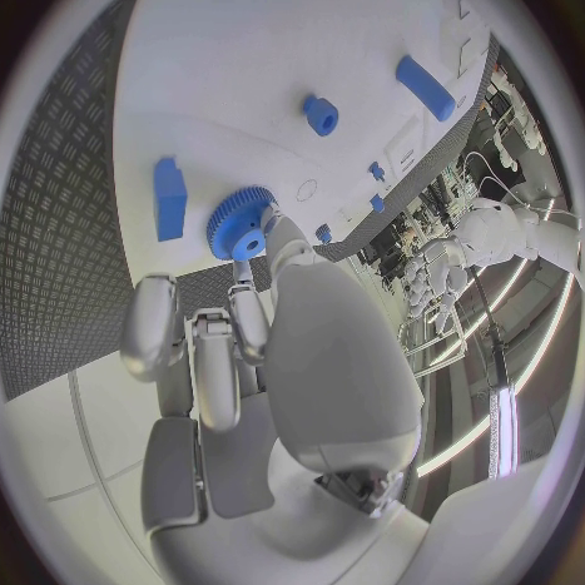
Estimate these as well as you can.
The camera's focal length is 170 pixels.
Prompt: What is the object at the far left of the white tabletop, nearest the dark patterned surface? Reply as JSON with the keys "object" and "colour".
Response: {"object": "block", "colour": "blue"}

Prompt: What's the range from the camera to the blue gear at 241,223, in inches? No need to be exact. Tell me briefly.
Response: The depth of the blue gear at 241,223 is 4 inches.

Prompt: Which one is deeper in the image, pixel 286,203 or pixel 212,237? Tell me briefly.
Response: From the camera's viewpoint, the farther of pixel 212,237 and pixel 286,203 is pixel 286,203.

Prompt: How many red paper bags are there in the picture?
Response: There are no red paper bags in the picture.

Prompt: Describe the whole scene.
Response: A grey and white robot hand reaches toward a white tabletop and touches a toothed part with its fingertips. Several other blue parts of different shapes are spread over the table. On the right, beyond the table, are other robotic equipment and bright strips of light.

